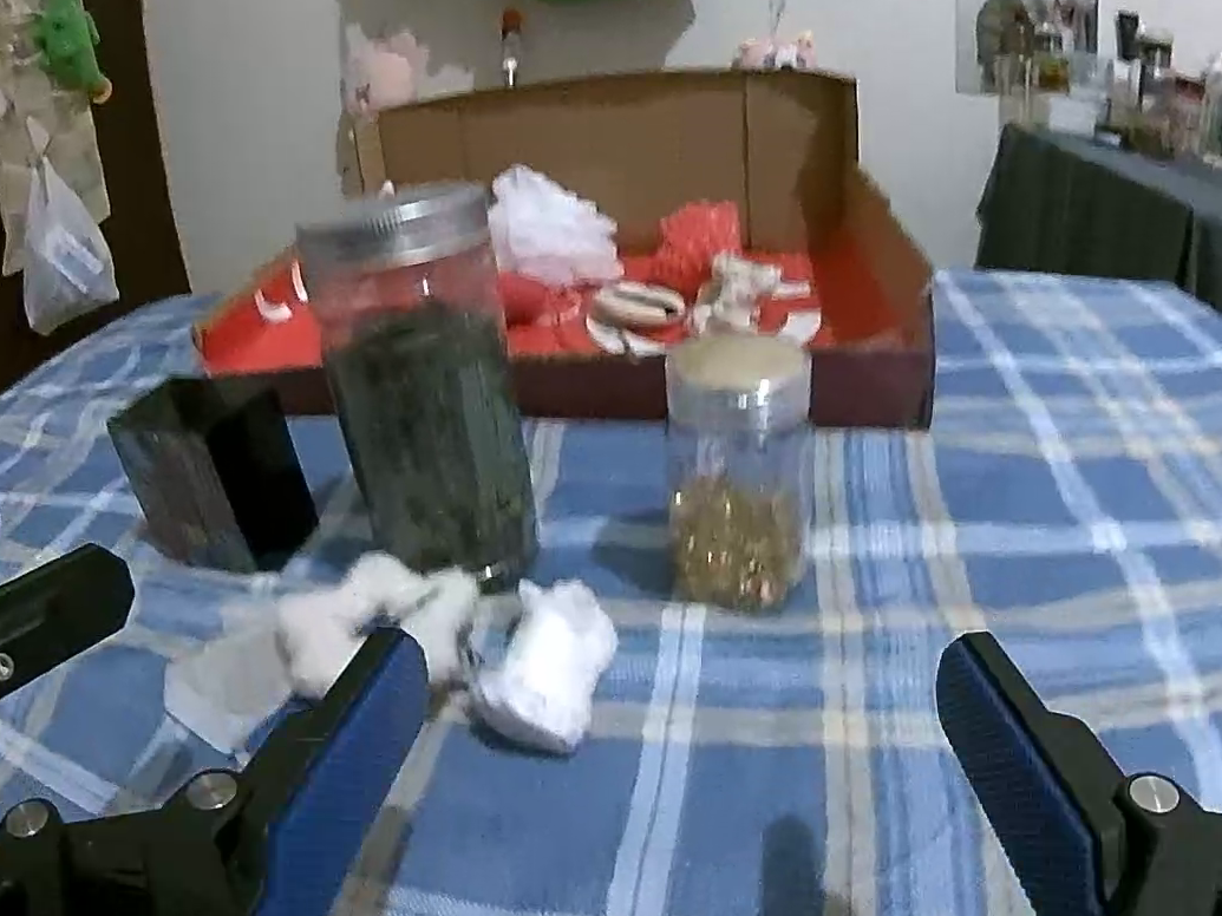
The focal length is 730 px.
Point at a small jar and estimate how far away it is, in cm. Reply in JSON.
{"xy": [732, 390], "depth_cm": 18.5}
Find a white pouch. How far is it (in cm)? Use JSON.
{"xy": [64, 262], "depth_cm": 95.5}
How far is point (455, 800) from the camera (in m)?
0.163
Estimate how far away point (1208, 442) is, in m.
0.281
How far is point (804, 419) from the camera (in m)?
0.200
